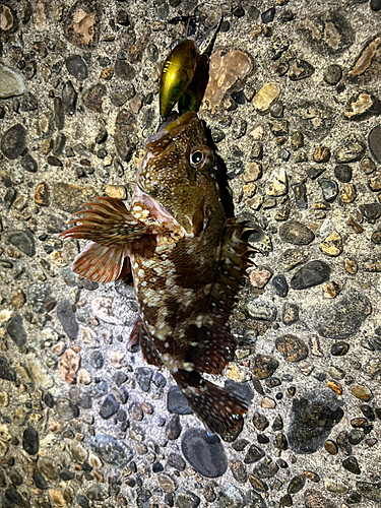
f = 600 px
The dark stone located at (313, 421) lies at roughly 14.5 inches from the camera.
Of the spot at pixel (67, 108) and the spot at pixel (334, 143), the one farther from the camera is the spot at pixel (67, 108).
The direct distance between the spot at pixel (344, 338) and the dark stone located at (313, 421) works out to 2.2 inches.
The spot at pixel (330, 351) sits 14.3 inches from the camera.
